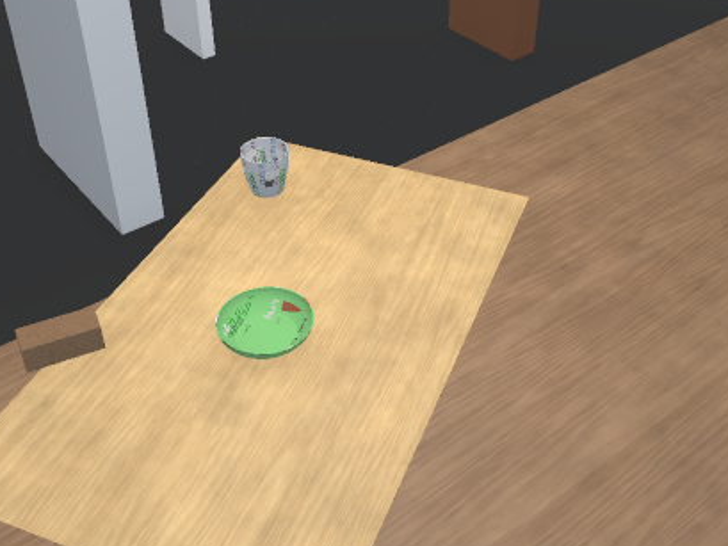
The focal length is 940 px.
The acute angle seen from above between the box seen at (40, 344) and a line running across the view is 26 deg.
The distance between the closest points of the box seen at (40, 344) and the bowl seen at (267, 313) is 109 mm.
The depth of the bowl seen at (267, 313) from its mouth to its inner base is 19 mm.
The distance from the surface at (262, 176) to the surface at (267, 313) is 205 mm.
